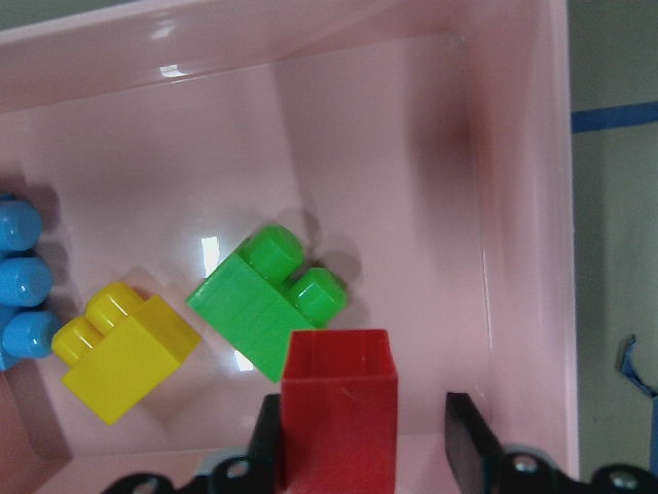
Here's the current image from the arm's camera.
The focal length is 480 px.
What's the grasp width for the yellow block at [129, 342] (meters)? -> Around 0.069 m, I'd say.
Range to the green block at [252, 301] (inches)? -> The green block at [252, 301] sits about 9.3 in away.
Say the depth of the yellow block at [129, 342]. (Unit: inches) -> 9.9 in from the camera.
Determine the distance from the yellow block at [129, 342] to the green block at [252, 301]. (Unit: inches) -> roughly 2.9 in
